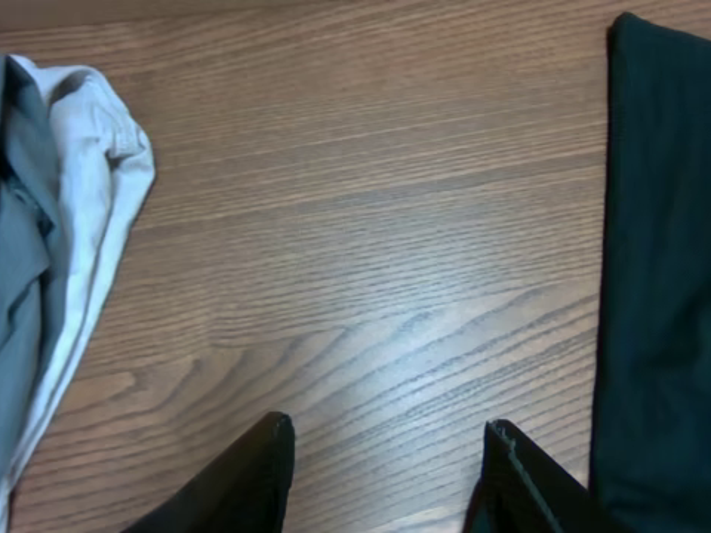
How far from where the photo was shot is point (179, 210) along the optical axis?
329 mm

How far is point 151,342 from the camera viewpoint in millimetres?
306

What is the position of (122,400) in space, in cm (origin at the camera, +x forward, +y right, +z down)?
(29.6, -13.8, 8.0)

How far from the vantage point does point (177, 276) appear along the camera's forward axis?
12.49 inches

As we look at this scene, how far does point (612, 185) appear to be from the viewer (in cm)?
35.0

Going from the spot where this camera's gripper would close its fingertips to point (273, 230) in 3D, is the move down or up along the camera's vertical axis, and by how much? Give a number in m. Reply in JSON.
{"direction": "up", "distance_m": 0.058}

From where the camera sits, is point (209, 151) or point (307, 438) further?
point (209, 151)

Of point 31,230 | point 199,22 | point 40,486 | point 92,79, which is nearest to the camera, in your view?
point 31,230

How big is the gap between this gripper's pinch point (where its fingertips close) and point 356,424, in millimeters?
213

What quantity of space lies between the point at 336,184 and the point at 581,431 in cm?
23.3

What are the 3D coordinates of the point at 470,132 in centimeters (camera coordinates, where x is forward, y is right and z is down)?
(35.6, 8.6, -10.1)

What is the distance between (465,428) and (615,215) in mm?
192

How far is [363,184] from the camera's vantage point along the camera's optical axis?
34.0cm

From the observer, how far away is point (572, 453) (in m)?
0.30

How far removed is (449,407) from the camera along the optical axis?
303 mm

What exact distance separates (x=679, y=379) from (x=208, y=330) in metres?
0.32

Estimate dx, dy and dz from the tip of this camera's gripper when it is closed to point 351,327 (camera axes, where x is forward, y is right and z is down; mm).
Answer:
(219, -8, 6)

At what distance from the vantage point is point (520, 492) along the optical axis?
0.07 metres

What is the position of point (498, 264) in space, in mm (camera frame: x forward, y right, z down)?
(330, 100, -2)

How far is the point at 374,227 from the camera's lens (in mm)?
332

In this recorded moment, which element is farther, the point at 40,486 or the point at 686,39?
the point at 686,39

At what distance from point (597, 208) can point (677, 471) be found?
187 millimetres

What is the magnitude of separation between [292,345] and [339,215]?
0.307ft

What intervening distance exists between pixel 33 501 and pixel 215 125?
254 mm

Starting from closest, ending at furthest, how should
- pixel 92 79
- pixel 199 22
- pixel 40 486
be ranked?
pixel 40 486
pixel 92 79
pixel 199 22

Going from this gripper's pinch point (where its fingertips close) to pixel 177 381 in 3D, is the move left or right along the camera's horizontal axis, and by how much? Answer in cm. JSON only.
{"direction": "left", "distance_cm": 11.4}

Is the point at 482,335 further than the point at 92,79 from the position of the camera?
No
